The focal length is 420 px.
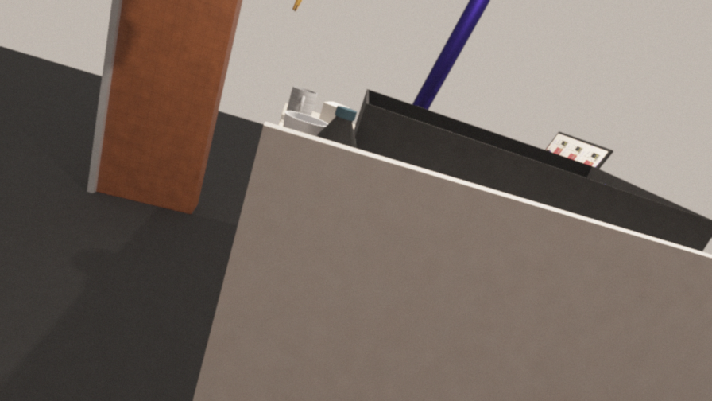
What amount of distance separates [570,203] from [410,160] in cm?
26.7

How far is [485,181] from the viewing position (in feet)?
2.168

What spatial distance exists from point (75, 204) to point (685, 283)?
243.4 cm

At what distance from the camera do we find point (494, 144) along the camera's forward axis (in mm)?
1037

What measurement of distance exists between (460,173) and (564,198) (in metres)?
0.172

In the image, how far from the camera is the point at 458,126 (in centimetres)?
102.6

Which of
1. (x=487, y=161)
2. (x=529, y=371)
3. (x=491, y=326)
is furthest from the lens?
(x=487, y=161)

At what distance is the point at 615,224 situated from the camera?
677 mm

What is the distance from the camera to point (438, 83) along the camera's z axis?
1248 mm

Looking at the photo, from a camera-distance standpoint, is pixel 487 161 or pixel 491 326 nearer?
pixel 491 326

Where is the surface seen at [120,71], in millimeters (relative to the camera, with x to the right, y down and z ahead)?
(-1192, -653, 2117)

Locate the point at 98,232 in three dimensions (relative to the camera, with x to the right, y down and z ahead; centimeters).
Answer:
(-120.8, 15.1, 196.1)

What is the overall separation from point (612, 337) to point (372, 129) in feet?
1.477

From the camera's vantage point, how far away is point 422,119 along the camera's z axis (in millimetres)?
1024

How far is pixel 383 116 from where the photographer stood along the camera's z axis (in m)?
0.634

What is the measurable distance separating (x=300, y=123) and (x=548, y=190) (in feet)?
1.328

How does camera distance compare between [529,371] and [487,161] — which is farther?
[487,161]

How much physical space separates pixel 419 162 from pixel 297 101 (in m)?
0.645

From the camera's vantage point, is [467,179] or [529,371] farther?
[467,179]

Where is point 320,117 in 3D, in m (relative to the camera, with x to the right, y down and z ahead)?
(-0.093, -0.219, 1.103)

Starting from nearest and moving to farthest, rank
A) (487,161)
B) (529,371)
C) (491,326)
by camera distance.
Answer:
(491,326)
(529,371)
(487,161)

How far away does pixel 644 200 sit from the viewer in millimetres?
663

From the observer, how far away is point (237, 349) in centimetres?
51.6
